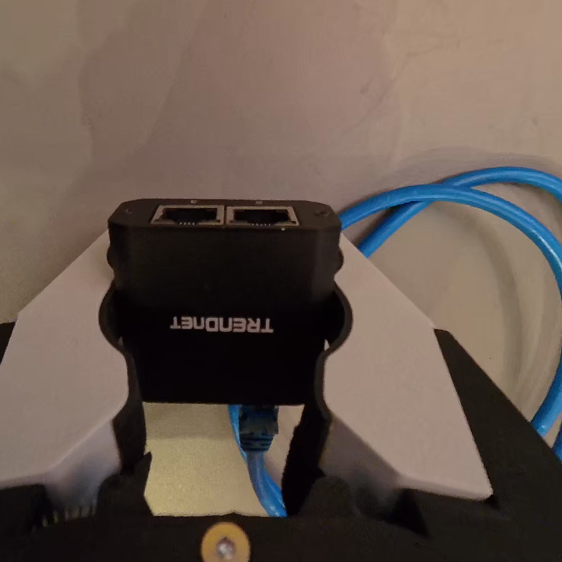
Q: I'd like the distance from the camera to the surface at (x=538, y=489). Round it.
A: about 7 cm
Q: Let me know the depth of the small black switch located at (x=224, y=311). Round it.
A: about 9 cm
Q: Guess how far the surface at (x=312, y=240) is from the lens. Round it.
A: about 9 cm
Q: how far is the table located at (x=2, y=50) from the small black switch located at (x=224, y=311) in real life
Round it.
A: about 12 cm
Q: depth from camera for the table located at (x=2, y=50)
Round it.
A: about 12 cm
